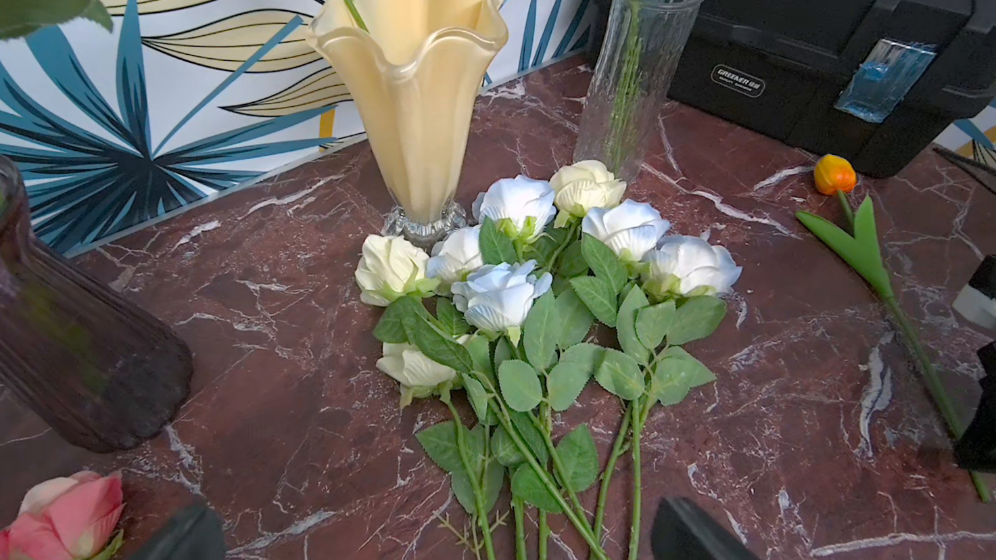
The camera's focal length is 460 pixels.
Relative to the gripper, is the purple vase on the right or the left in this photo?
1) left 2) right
1
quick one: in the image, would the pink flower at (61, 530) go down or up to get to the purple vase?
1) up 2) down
1
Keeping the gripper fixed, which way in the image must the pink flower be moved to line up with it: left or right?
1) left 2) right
2
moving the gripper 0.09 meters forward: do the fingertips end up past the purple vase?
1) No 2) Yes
1
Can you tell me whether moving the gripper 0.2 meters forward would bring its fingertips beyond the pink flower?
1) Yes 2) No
1
